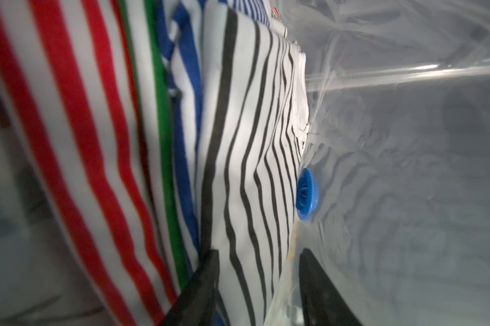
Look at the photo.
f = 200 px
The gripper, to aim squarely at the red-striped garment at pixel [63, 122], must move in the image up.
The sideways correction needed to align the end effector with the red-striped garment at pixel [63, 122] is 1.9 inches to the left.
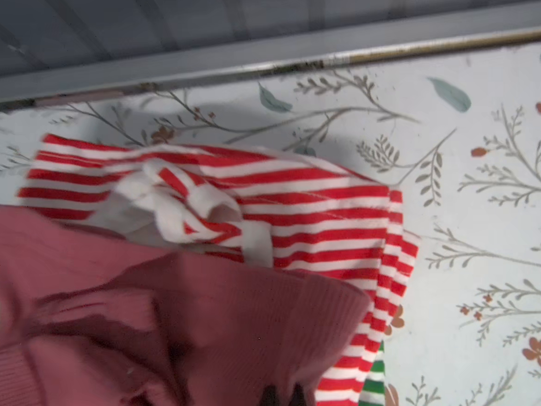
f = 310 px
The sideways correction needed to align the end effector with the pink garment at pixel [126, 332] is 2.4 inches to the left.
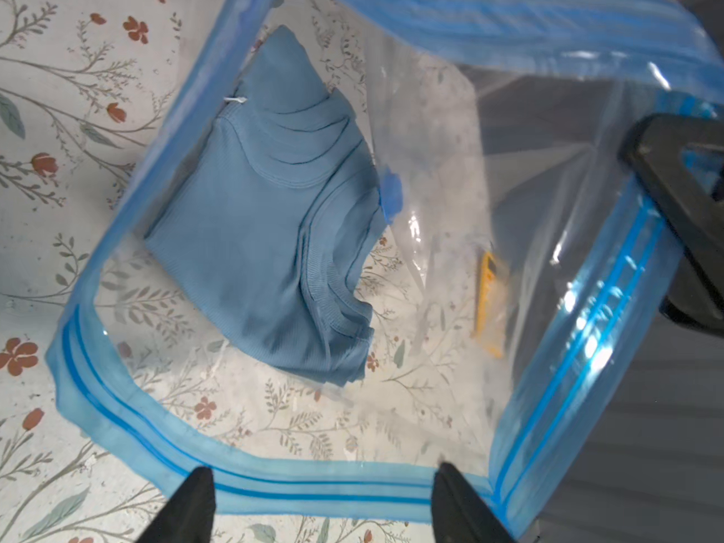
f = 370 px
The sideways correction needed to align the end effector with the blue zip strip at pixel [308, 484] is 0.4 inches to the left.
